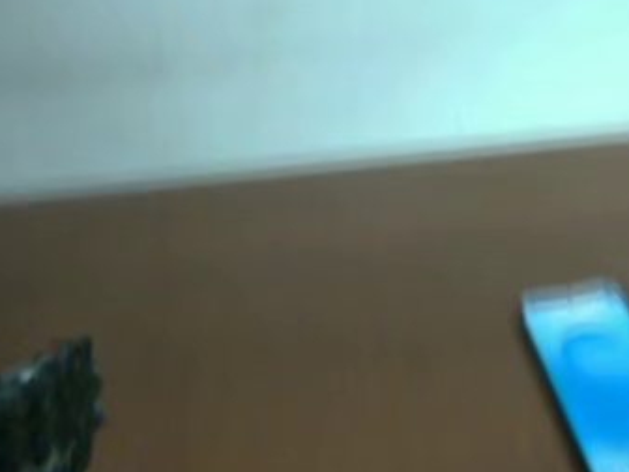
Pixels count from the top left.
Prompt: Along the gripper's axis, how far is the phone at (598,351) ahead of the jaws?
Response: About 9.1in

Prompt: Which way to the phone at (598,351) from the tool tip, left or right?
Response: Right

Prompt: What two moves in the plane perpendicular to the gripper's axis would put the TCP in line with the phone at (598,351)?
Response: Right: 5.3in / down: 8.0in

